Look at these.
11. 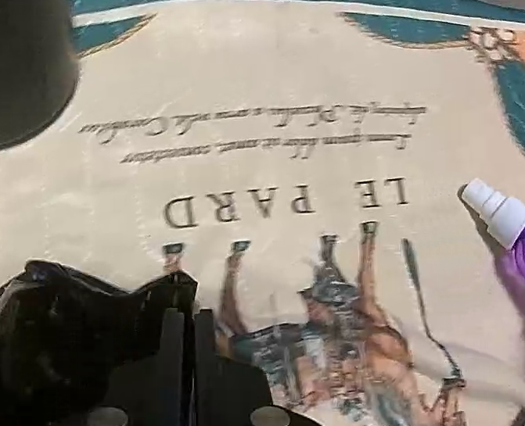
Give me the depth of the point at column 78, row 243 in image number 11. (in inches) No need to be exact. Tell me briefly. Roughly 7 inches.
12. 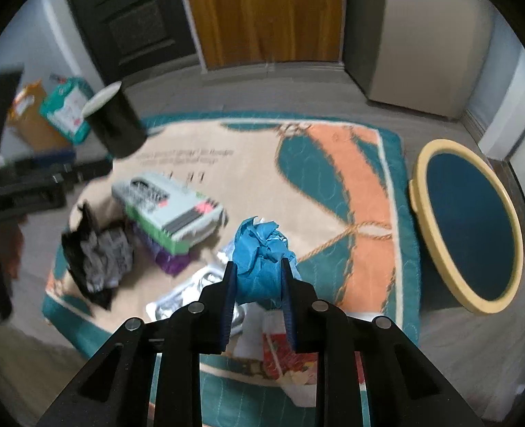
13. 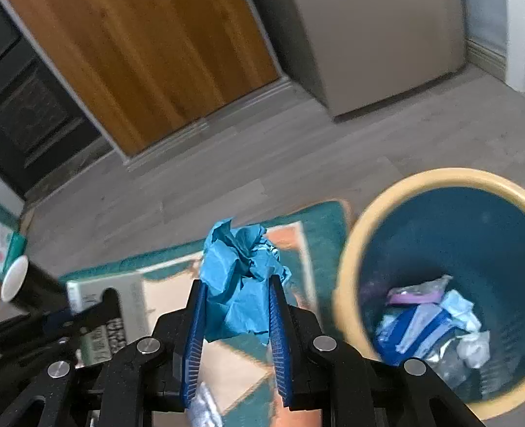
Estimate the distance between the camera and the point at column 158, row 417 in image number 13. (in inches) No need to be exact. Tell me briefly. 10 inches.
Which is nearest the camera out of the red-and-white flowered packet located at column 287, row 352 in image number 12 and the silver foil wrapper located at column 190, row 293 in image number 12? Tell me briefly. The red-and-white flowered packet is in front.
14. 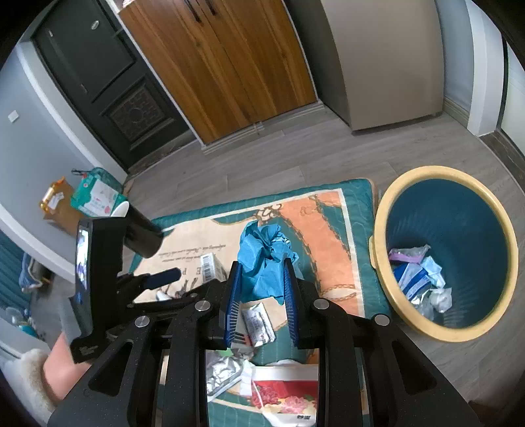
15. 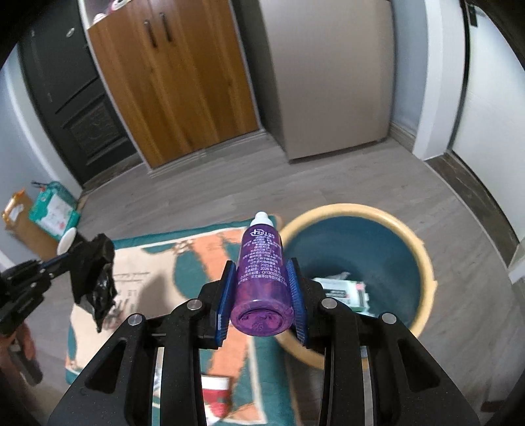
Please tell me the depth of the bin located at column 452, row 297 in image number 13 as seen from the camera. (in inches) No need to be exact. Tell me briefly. 16 inches or so.
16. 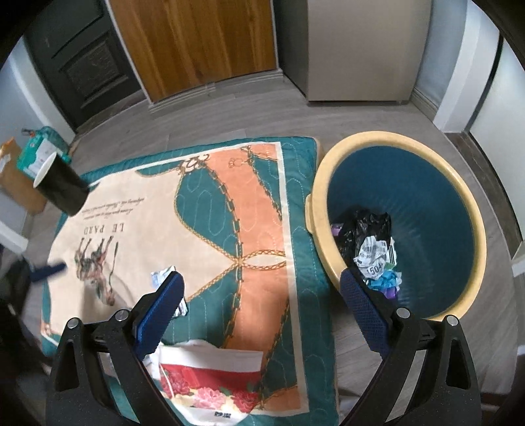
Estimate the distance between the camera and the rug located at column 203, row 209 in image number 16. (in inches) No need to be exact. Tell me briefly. 9 inches from the camera.
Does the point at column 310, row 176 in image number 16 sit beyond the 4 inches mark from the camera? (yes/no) Yes.
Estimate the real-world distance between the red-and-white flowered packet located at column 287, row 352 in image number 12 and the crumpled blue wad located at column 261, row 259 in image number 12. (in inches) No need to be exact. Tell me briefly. Around 3 inches, point to point.
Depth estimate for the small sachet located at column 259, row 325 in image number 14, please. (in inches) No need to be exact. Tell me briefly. That's 9 inches.
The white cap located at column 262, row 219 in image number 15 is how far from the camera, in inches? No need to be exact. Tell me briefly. The depth is 6 inches.
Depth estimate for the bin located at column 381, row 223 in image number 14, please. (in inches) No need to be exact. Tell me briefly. Estimated at 9 inches.
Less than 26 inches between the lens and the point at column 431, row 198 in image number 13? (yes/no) Yes.
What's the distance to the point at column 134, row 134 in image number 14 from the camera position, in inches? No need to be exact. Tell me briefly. That's 50 inches.
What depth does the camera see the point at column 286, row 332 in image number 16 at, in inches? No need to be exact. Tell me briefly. 6 inches.
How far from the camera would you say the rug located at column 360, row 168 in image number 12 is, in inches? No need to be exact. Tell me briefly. Looks like 9 inches.
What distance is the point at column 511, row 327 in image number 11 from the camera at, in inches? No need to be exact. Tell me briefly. 8 inches, roughly.
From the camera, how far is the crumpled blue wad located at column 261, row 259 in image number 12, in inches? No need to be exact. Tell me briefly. Close to 5 inches.
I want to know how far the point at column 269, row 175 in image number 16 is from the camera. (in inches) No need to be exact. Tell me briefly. Roughly 10 inches.
